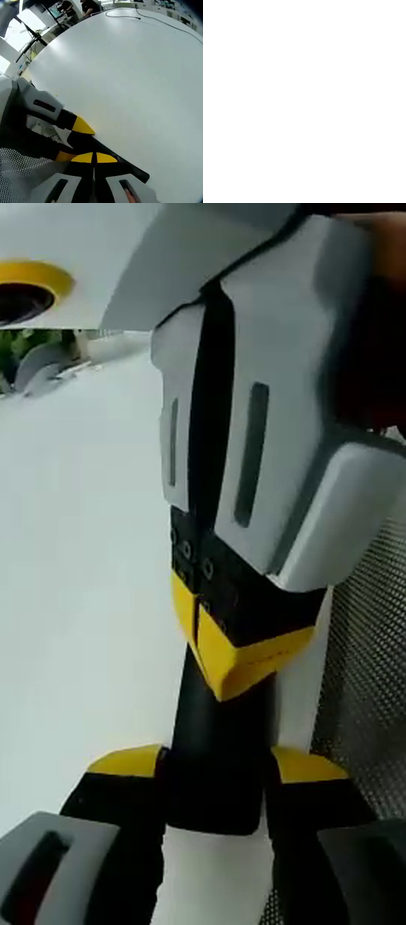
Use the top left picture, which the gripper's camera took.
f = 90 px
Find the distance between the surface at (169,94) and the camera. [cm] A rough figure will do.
The camera is 14 centimetres from the surface at (169,94).

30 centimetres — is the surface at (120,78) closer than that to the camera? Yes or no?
Yes

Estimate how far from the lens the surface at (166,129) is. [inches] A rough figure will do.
4 inches or so.

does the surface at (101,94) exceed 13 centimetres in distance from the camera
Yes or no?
Yes

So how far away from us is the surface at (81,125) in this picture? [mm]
Estimated at 113 millimetres.

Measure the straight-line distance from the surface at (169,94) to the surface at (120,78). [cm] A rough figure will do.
Roughly 10 centimetres in a straight line.

